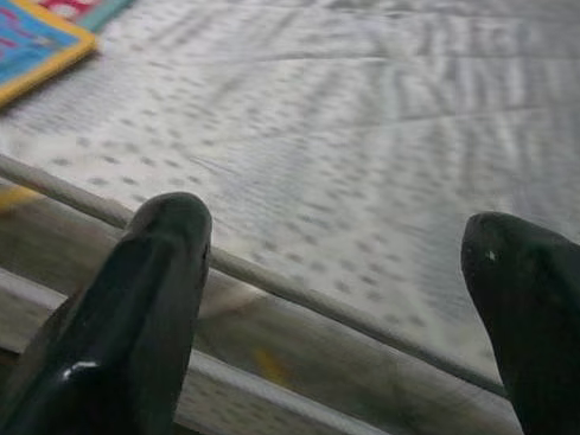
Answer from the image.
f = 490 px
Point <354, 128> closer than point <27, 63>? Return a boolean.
false
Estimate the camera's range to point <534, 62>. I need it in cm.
61.5 centimeters
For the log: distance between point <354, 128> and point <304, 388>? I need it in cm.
21.5 centimeters
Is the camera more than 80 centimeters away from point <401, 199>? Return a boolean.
false
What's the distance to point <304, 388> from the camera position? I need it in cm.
30.7 centimeters
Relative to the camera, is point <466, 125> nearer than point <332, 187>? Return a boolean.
false
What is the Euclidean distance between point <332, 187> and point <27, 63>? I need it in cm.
22.8 centimeters
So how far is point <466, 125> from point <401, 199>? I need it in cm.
15.2 centimeters
